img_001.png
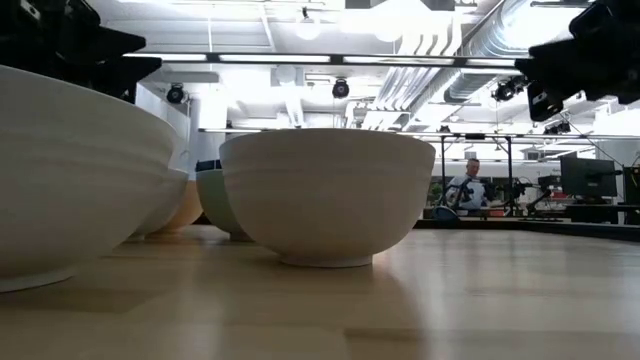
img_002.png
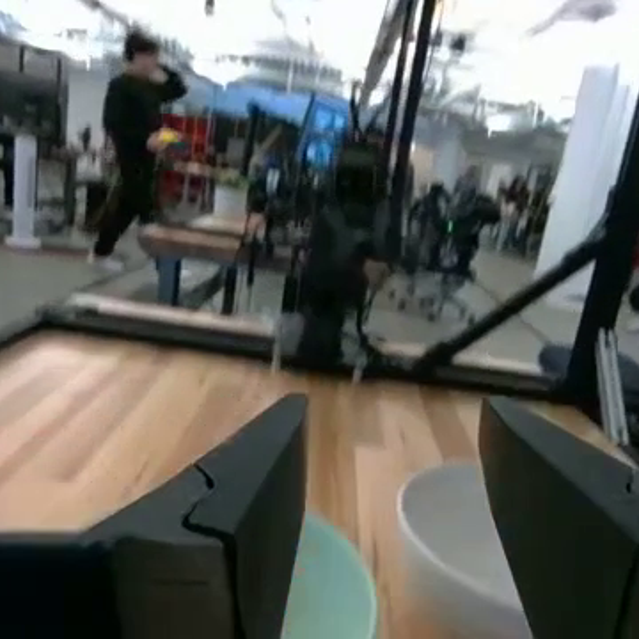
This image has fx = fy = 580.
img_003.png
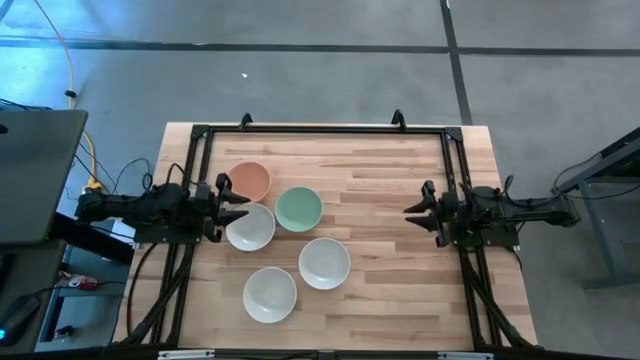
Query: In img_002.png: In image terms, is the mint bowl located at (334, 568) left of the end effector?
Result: Yes
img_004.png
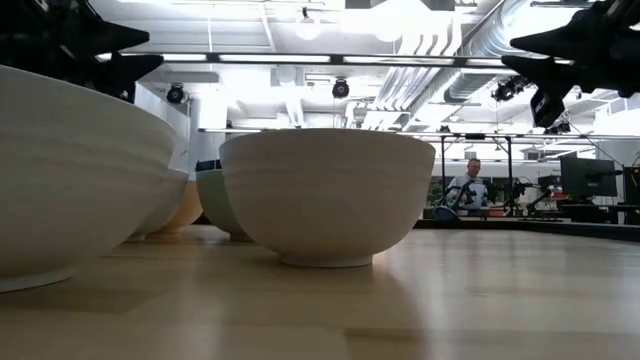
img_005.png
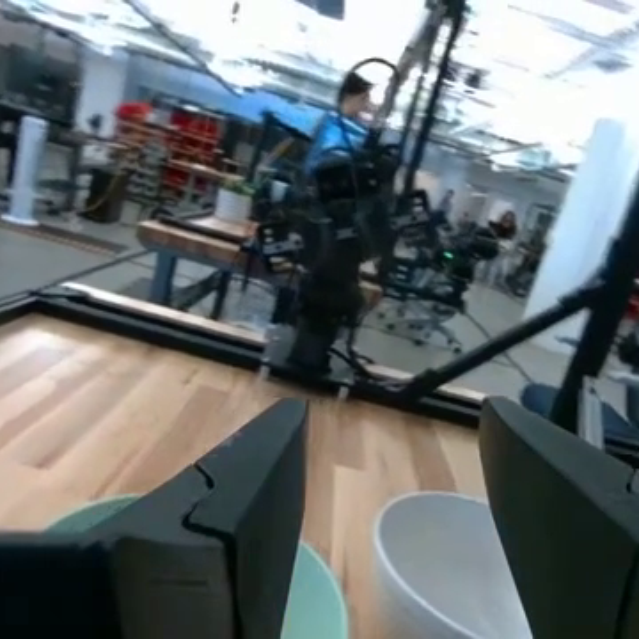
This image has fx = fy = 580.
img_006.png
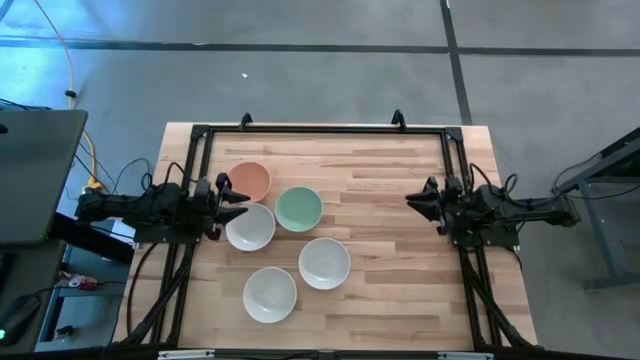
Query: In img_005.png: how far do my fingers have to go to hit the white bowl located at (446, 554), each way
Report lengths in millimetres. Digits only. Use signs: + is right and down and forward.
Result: +55, +233, +226
